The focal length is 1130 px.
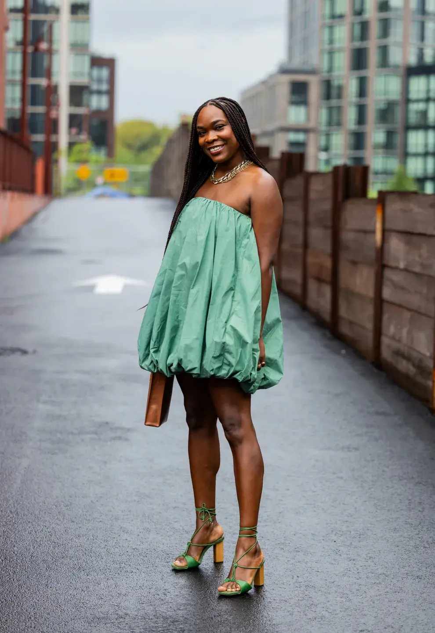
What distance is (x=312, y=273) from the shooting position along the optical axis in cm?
1372

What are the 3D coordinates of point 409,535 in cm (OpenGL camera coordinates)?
(90, -103, -532)

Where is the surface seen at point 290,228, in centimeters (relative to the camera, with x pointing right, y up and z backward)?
(102, 122, -1571)

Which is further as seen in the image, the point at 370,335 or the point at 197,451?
the point at 370,335

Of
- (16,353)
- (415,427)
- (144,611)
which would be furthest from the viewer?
(16,353)

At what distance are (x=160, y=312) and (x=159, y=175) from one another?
63.1 metres

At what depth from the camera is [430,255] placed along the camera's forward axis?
330 inches

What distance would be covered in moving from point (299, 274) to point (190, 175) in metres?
10.1

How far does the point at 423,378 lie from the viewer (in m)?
8.56

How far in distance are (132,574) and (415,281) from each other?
186 inches

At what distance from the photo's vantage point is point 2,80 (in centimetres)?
5866

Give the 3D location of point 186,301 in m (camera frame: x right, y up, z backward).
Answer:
(-0.12, 0.06, -4.52)

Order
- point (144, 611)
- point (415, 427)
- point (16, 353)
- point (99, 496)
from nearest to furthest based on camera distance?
point (144, 611) < point (99, 496) < point (415, 427) < point (16, 353)

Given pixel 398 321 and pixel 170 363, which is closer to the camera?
pixel 170 363

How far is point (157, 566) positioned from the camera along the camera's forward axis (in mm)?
4797

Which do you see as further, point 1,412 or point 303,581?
point 1,412

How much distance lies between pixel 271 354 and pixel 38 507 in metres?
1.73

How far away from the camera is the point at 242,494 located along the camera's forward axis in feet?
14.9

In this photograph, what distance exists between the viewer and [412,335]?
8836mm

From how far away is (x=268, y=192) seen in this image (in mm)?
4480

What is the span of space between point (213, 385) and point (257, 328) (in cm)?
29

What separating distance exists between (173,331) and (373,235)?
6181 mm

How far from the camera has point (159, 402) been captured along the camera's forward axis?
466 centimetres
